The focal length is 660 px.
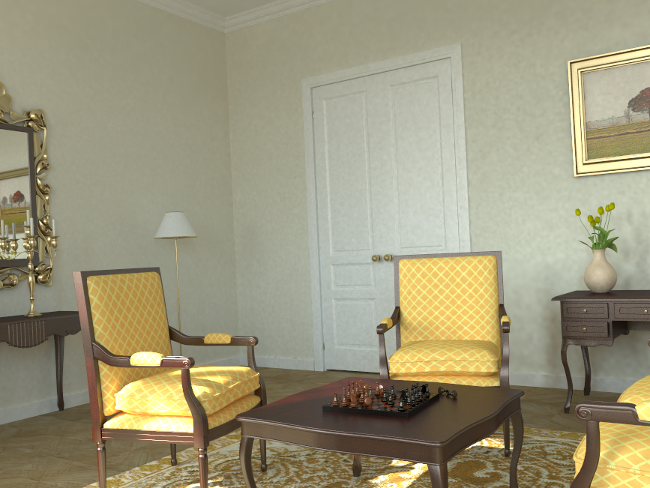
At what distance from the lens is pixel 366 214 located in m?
6.10

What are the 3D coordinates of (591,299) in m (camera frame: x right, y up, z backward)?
(1.70, -0.35, -4.26)

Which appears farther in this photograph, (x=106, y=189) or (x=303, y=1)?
(x=303, y=1)

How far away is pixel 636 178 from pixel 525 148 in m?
0.84

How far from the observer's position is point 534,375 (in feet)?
17.2

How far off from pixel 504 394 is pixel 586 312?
70.8 inches

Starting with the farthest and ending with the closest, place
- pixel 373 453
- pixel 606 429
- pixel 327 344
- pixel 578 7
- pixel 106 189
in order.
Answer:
pixel 327 344
pixel 106 189
pixel 578 7
pixel 373 453
pixel 606 429

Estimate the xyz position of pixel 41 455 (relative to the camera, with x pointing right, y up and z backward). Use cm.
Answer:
(-168, -126, -390)

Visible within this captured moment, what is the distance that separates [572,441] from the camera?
3719 millimetres

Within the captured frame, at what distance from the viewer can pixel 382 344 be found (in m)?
3.72

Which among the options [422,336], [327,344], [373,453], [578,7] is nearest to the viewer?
[373,453]

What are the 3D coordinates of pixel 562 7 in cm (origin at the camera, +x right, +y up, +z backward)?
(181, 180, -513)

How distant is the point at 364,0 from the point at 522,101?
1796 mm

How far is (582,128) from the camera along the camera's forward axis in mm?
5015

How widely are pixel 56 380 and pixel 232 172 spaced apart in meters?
2.85

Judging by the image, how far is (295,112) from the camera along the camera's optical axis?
6519 mm

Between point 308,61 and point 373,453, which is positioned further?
point 308,61

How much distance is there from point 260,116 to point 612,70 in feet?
10.9

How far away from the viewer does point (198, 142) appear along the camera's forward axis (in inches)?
259

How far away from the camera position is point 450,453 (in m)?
2.21

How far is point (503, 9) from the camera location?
5.38m

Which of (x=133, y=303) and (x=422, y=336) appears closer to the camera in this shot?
(x=133, y=303)

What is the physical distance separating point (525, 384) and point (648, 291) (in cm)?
129
